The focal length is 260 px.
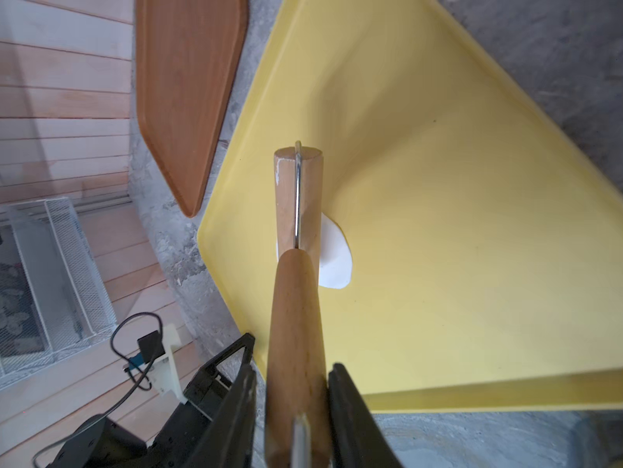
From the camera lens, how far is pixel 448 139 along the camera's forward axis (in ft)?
0.483

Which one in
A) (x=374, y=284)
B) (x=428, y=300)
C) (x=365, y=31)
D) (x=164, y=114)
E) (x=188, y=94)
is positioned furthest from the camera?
(x=164, y=114)

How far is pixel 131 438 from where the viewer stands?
25.7 centimetres

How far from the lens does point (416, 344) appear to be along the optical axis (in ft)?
0.655

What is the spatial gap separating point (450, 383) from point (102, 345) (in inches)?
30.14

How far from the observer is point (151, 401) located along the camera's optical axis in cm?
63.9

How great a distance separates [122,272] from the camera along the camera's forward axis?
2.255ft

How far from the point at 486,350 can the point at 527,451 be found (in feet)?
0.212

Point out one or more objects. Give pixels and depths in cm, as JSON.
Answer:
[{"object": "dough", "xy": [335, 261], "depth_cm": 23.0}, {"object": "yellow tray", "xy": [462, 243], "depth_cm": 15.8}, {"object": "wooden roller", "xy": [298, 194], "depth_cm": 14.8}]

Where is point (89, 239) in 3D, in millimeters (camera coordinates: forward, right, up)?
(668, -602, -14)

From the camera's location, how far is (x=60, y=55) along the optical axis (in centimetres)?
40.3

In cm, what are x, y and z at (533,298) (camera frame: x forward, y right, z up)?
(14.3, 11.4, -3.1)

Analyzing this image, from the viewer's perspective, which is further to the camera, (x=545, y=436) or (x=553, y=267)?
(x=545, y=436)

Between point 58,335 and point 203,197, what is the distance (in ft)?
1.655

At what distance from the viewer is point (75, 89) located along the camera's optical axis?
0.456 m

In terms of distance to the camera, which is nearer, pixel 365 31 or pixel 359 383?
pixel 365 31

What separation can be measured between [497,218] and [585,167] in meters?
0.037

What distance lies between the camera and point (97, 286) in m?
0.610
